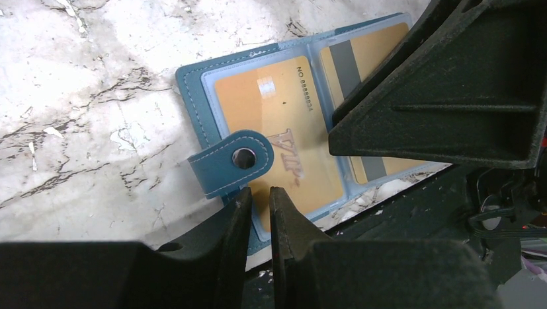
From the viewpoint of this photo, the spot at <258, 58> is 148 mm away.
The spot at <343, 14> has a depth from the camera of 181 mm.
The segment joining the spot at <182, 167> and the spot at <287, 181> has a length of 56 mm.
